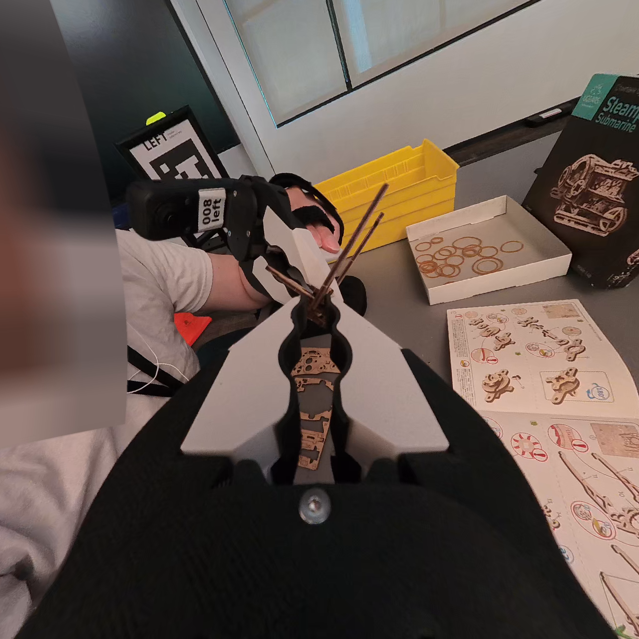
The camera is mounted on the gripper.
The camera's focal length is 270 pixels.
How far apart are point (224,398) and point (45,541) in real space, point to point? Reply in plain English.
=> The distance is about 31.2 cm.
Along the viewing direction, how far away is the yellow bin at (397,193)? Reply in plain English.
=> Somewhere near 46.4 cm.
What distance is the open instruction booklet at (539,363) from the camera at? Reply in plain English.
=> 27.0 cm from the camera.
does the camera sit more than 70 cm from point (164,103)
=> yep
